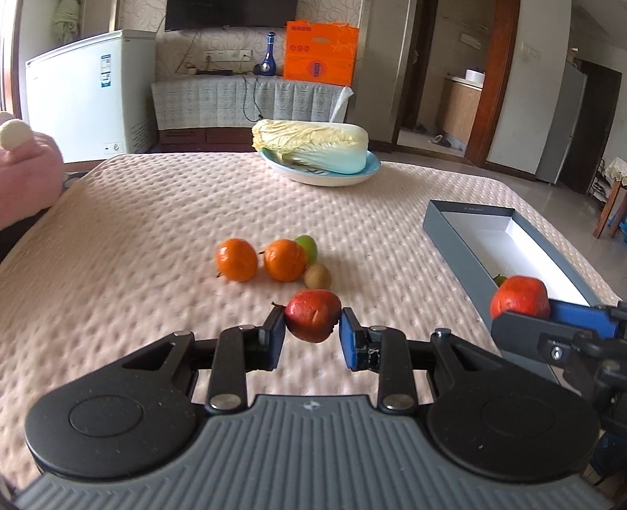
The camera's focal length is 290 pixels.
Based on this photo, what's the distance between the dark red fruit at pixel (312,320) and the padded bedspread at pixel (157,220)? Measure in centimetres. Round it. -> 27
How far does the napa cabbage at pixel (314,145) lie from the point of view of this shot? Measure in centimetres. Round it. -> 44
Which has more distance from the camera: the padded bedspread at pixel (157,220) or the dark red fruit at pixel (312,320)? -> padded bedspread
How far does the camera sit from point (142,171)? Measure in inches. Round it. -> 17
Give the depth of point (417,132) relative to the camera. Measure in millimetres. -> 3093
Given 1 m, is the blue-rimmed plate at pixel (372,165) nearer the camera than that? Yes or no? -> yes
